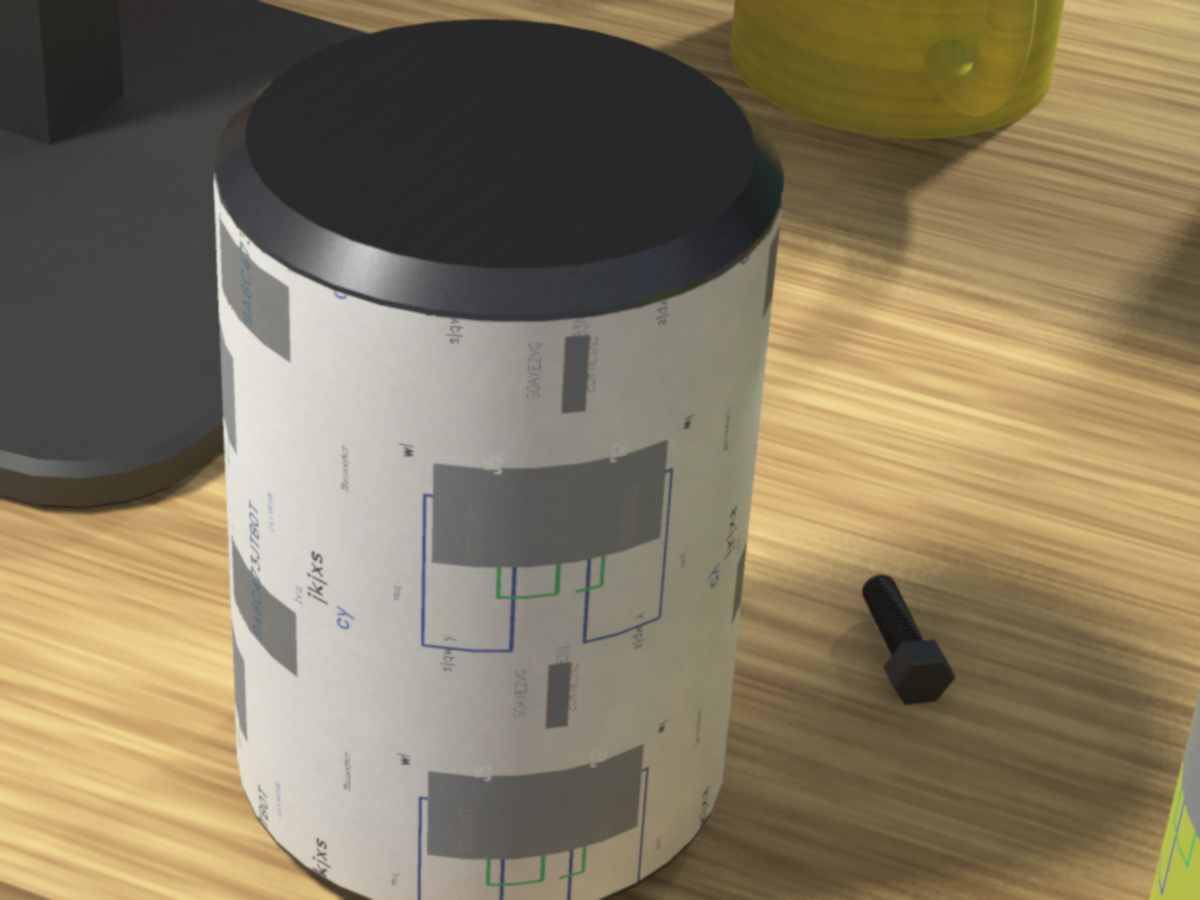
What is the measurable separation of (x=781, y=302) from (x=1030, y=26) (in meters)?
0.074

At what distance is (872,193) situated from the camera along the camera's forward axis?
0.556 metres

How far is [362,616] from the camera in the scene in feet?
1.137

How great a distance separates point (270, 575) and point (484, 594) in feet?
0.109

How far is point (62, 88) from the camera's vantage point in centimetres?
53.3

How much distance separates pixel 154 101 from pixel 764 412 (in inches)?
6.04

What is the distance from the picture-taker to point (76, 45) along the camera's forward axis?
1.748 feet

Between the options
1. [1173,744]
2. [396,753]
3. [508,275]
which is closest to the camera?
[508,275]

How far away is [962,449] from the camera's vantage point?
482 mm

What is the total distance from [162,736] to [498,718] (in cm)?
7.8

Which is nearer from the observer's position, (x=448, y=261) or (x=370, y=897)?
(x=448, y=261)

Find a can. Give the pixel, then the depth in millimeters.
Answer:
(489, 452), 327 millimeters

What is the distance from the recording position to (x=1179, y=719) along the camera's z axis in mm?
424

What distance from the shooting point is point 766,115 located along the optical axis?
1.908 feet

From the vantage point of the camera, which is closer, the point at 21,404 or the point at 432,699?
the point at 432,699

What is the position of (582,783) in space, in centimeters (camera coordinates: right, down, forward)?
(-0.2, 4.6, 36.3)

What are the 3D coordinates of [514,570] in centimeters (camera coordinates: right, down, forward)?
(-1.1, 1.5, 33.8)

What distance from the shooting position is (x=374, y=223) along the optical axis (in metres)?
0.323
